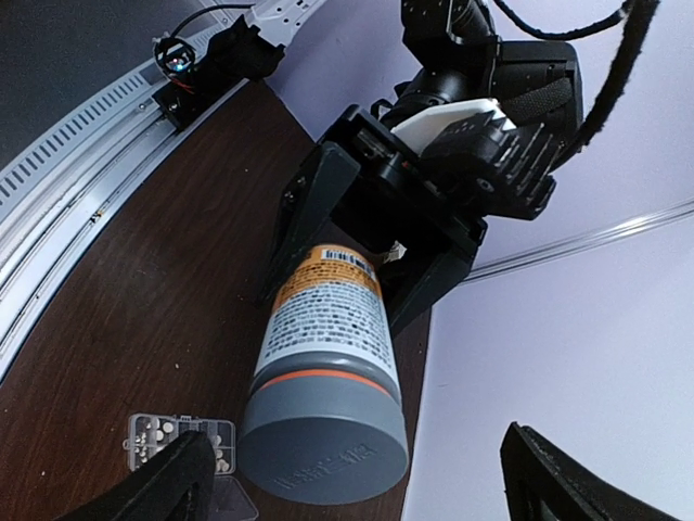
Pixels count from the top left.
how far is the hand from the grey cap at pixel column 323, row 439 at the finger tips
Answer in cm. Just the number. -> 1.2
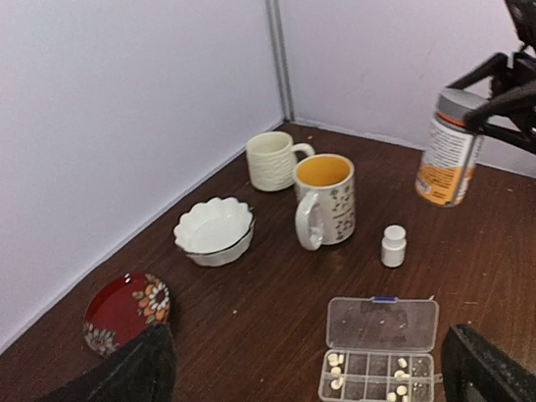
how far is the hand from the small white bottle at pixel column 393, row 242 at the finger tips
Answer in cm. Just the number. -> 36.6
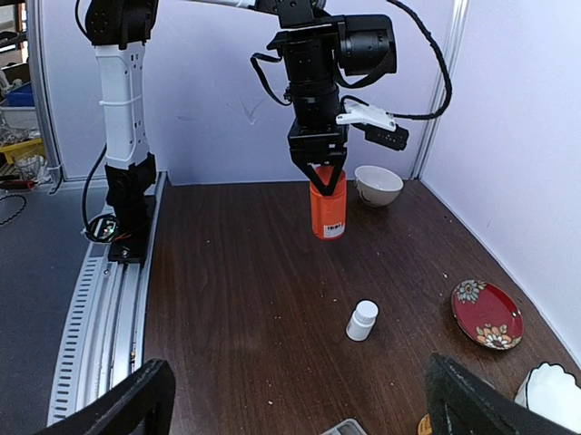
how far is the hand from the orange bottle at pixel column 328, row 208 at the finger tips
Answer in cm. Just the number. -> 35.3
